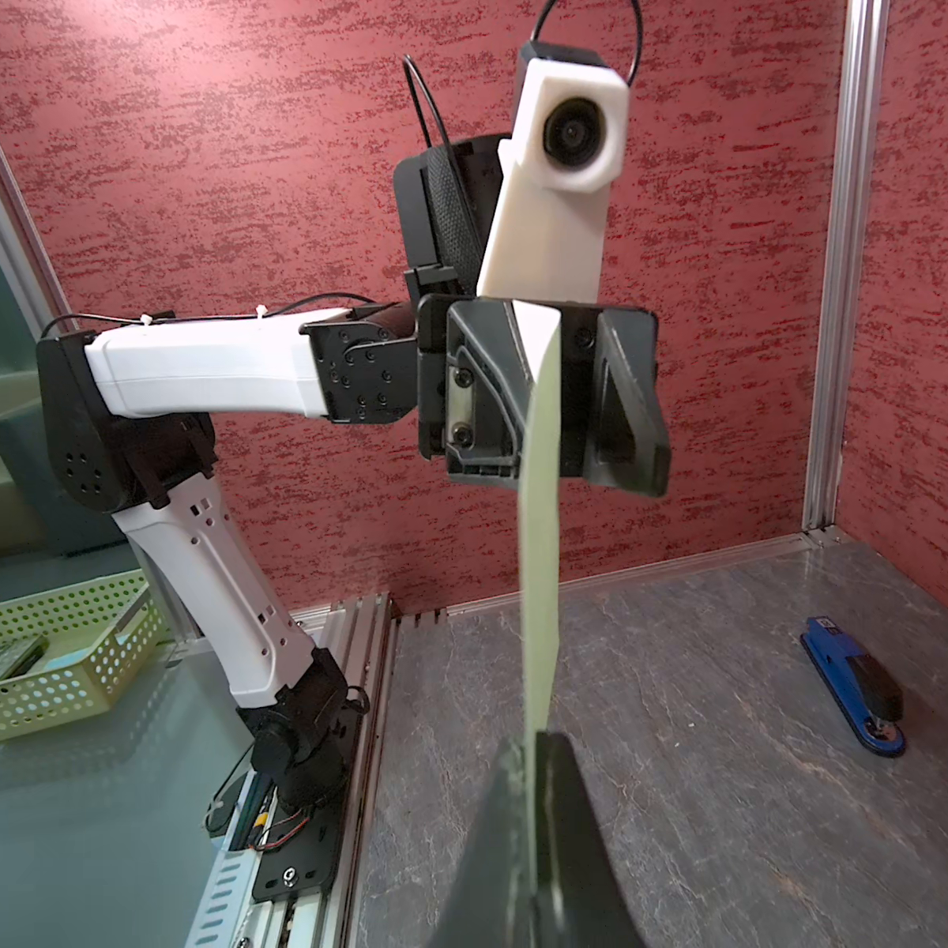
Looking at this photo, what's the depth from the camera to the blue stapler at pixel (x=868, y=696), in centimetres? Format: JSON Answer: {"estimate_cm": 52.0}
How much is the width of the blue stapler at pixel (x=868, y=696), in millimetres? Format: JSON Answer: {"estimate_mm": 59}
